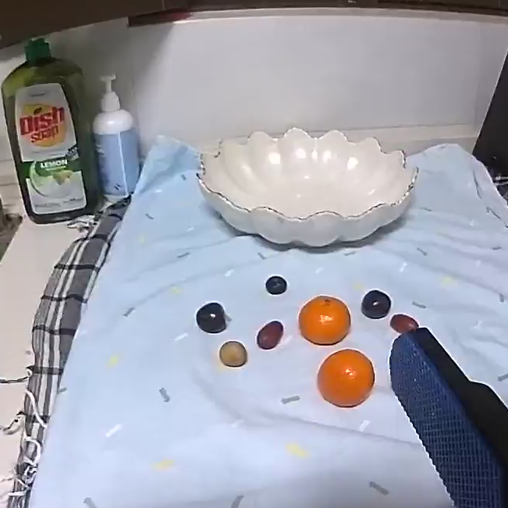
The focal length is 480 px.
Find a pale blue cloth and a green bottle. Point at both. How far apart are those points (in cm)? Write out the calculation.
Pale blue cloth: at (196, 485), depth ≈ 27.9 cm
Green bottle: at (44, 91), depth ≈ 58.0 cm
Difference across the image ≈ 37.8 cm
Depth difference = 58.0 - 27.9 = 30.1 cm
Straight-line distance = sqrt(difference across the image^2 + depth difference^2) = sqrt(37.8^2 + 30.1^2) = 48.3 cm
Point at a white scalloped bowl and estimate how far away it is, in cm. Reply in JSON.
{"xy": [291, 190], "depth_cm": 67.6}
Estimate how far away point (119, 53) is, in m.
0.68
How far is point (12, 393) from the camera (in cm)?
36.7
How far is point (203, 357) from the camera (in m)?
0.40
